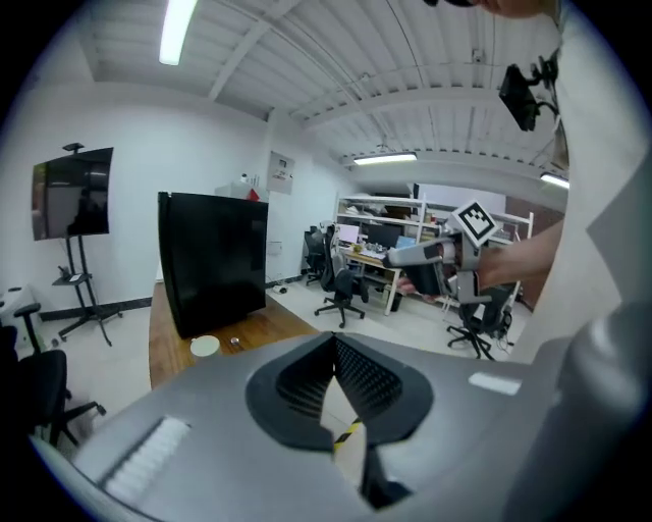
In this image, is the point at (462, 200) over 6 metres away from the camera?
Answer: no
Estimate depth: the point at (228, 170).
Answer: ~1.65 metres
The point at (410, 331) is it farther from camera than the point at (332, 162)?
Answer: no
nearer the camera? the point at (307, 247) or the point at (394, 294)
Answer: the point at (394, 294)
what is distance of the point at (408, 180) to the camera
Answer: ~3.11 metres
Estimate the real-world distance between the point at (307, 247) and the point at (394, 294).
Answer: ~1.77 metres
